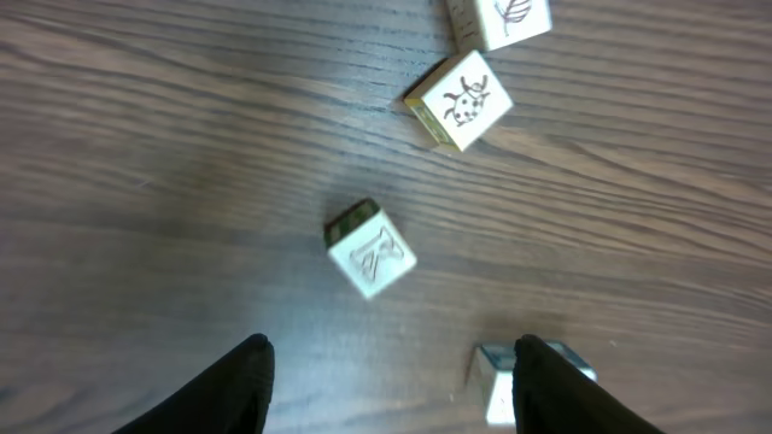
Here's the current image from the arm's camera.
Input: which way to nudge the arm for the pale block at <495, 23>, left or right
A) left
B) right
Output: B)
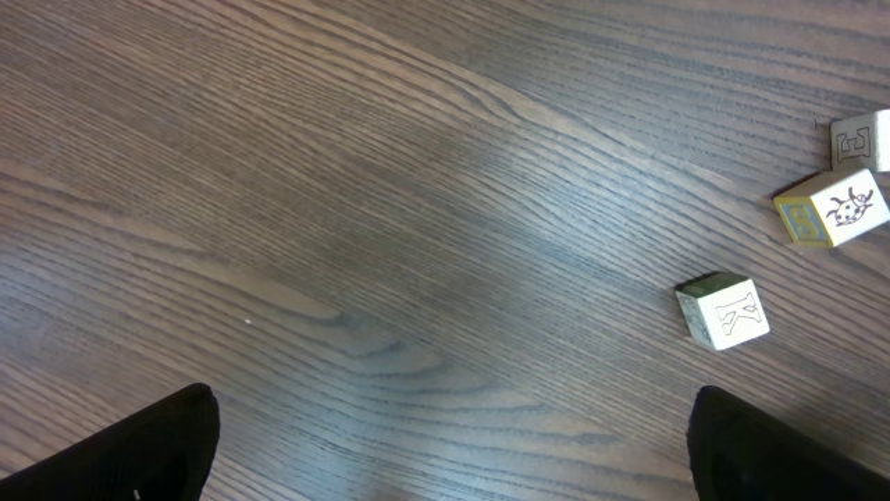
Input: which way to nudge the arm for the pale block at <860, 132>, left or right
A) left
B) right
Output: B)
